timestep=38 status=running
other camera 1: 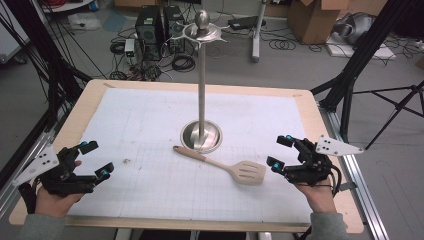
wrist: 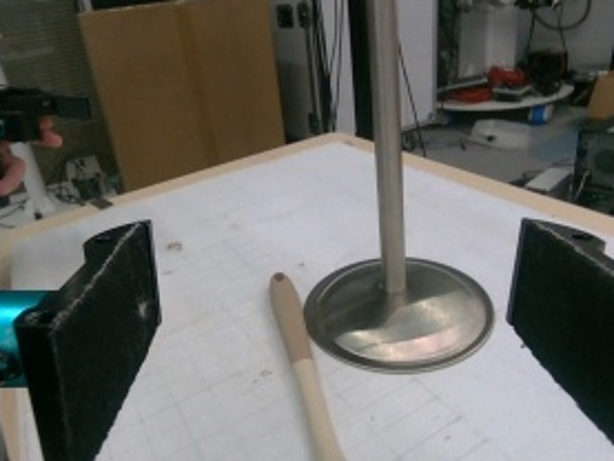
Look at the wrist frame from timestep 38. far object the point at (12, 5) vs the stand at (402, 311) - the point at (12, 5)
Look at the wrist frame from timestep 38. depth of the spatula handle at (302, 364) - 33cm
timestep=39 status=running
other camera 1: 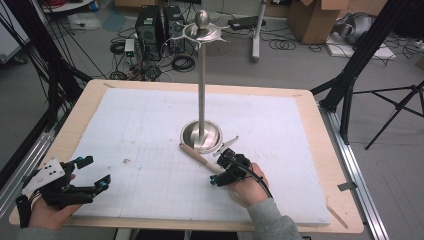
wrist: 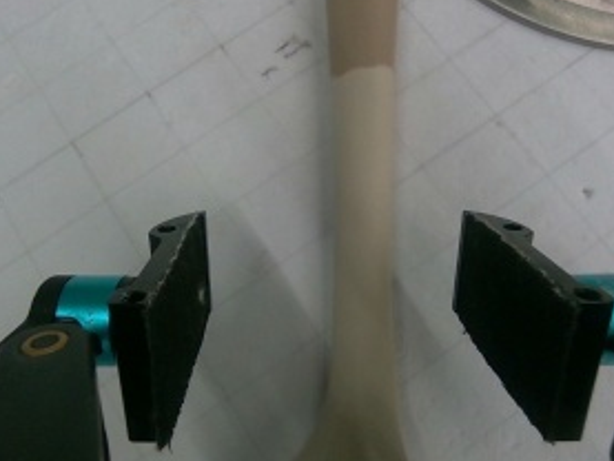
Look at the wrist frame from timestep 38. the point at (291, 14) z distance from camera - 231cm
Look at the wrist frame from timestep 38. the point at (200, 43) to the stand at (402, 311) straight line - 194cm
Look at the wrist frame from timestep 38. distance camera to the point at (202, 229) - 57cm
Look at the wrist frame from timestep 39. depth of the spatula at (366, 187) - 12cm
